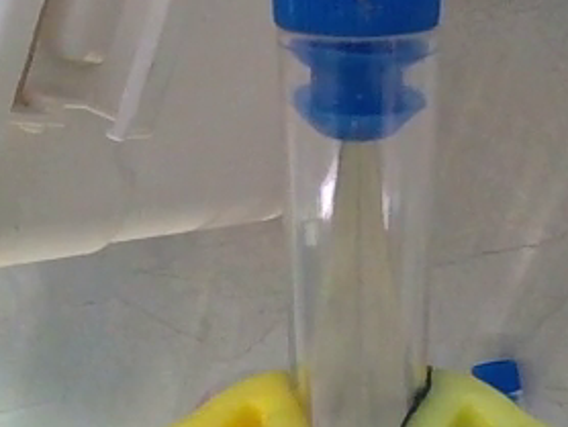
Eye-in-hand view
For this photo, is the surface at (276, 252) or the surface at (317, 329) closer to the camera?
the surface at (317, 329)
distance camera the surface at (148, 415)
39.5 cm
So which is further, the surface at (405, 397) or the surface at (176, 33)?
the surface at (176, 33)
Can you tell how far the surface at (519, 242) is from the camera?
27.9 cm
